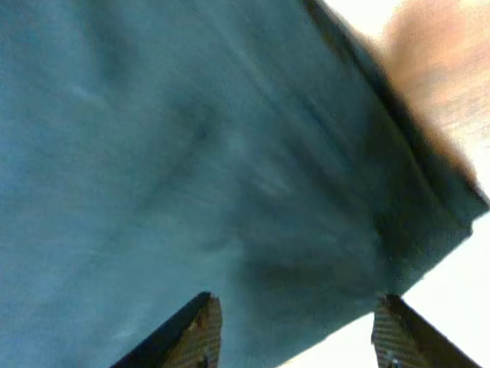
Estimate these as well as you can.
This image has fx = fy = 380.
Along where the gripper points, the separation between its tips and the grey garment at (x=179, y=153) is 4 cm.
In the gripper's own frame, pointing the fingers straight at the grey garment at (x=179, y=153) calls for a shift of 4 cm left and 3 cm up.
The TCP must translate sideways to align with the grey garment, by 4 cm left.
